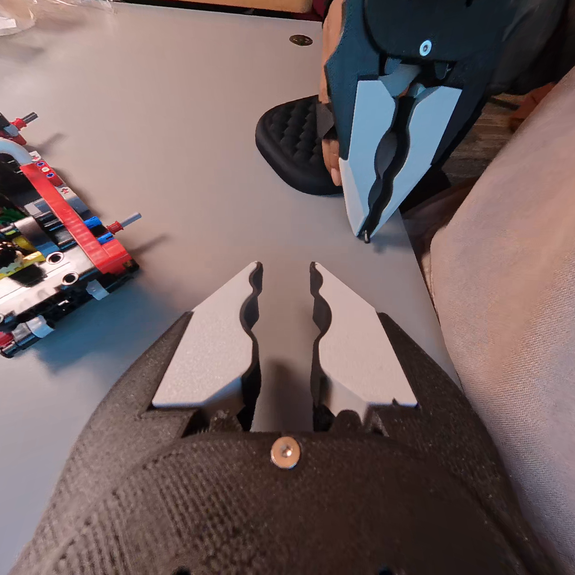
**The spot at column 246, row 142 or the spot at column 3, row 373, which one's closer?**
the spot at column 3, row 373

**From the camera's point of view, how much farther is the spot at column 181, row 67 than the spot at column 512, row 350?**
178 mm

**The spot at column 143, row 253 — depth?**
184 mm

